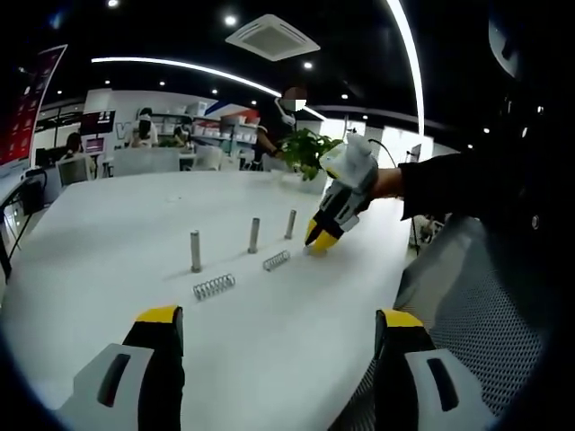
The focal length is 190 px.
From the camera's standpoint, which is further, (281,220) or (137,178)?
(137,178)

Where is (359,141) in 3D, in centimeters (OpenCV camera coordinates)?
(10.1, -11.0, 22.6)

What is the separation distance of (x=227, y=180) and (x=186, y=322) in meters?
0.88

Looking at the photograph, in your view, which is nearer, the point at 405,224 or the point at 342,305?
the point at 342,305

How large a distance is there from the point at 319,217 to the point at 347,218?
2.37 inches

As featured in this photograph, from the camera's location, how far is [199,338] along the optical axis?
0.14 metres

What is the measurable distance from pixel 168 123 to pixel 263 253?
16.747ft

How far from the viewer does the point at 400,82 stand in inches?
94.64

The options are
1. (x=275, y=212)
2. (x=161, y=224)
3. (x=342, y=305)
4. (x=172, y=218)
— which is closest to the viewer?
(x=342, y=305)

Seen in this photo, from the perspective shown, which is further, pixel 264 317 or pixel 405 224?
pixel 405 224

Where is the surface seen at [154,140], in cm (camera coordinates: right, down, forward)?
(-175.5, -112.1, 196.1)

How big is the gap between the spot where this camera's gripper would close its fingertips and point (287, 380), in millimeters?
73

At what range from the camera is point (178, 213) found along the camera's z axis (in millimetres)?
412

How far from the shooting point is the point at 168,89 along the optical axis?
3198mm

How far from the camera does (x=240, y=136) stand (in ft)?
15.18

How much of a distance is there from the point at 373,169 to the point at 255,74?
4640mm

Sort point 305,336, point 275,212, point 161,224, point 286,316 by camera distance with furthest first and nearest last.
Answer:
point 275,212
point 161,224
point 286,316
point 305,336

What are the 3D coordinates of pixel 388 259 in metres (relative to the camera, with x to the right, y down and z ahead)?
(0.230, 0.081, 0.373)

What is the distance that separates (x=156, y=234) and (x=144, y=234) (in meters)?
0.03

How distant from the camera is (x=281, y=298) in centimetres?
22.1

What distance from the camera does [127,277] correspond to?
178mm

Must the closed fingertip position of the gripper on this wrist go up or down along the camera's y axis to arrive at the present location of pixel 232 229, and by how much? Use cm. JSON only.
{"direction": "up", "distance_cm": 4.6}

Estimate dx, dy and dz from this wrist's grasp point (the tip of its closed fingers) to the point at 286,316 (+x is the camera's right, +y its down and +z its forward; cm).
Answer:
(-0.2, 4.5, 7.8)

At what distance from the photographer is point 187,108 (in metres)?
3.77

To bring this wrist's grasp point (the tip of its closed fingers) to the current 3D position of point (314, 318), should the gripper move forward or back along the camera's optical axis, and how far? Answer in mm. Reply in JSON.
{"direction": "forward", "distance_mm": 81}

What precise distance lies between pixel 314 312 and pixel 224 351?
0.375 ft

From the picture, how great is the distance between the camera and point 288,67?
300.5 centimetres
